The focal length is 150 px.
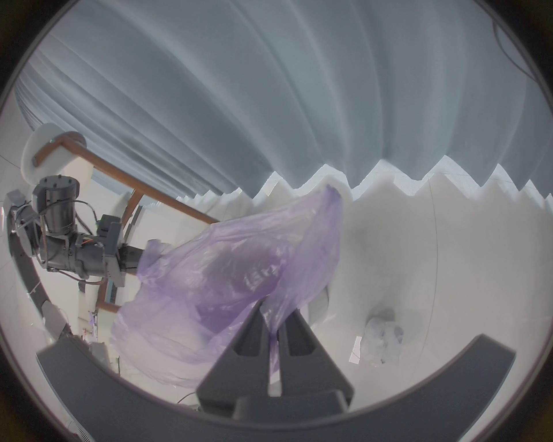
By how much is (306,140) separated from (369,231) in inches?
11.25

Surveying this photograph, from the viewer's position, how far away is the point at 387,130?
259 millimetres

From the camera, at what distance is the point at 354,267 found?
32.1 cm

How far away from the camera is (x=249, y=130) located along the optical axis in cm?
31.9

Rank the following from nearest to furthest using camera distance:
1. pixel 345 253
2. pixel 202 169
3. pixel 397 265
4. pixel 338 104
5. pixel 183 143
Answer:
pixel 338 104 < pixel 397 265 < pixel 345 253 < pixel 183 143 < pixel 202 169

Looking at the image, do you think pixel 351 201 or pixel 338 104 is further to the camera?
pixel 351 201

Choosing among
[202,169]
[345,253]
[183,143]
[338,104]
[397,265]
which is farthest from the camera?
[202,169]

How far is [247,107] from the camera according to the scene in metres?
0.261

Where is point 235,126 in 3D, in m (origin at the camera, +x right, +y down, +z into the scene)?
(-0.120, -0.286, 0.391)

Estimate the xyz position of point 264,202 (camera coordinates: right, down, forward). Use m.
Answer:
(-0.044, -0.075, 0.578)

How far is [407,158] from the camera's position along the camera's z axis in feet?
0.877

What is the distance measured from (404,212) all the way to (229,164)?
1.702 ft

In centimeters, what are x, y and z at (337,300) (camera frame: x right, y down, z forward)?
(14.4, 18.4, 31.2)

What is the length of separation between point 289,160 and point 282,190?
157 mm

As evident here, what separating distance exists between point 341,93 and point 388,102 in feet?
0.399

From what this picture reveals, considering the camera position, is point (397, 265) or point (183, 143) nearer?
point (397, 265)

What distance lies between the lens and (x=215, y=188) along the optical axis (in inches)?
27.15

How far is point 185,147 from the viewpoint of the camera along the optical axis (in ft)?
1.493

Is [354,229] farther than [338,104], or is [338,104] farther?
[354,229]

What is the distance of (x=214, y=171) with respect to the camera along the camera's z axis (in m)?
0.582

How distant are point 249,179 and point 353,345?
1.909 feet

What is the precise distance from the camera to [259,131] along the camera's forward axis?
0.315 metres

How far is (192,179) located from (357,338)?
0.903 m
